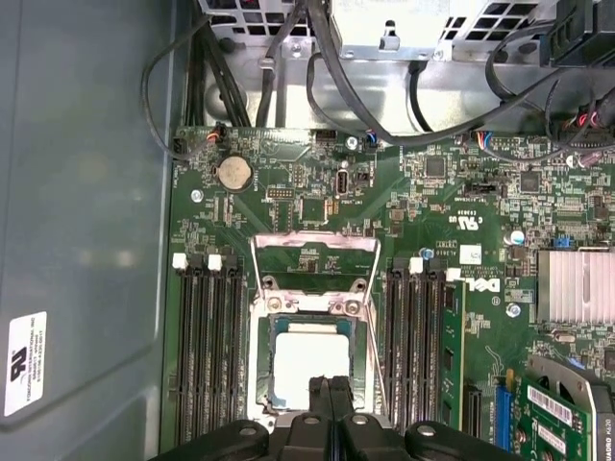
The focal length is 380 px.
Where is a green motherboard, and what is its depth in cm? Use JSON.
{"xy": [408, 230], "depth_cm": 23.2}
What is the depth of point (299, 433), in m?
0.098
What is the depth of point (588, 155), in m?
0.226
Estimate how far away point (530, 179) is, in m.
0.232
